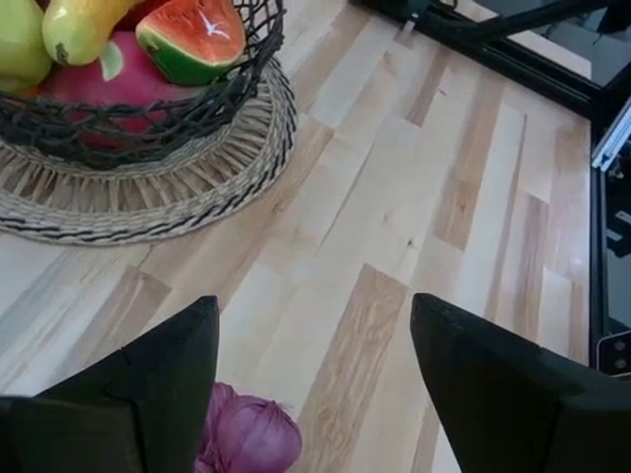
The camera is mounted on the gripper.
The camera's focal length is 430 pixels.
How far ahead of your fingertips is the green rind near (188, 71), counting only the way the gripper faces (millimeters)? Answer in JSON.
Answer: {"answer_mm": 245}
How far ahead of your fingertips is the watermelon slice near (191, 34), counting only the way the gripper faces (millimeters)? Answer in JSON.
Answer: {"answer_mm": 251}
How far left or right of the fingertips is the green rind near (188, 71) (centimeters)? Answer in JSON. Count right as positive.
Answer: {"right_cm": -7.7}
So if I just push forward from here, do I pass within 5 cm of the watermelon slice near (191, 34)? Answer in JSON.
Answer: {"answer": false}
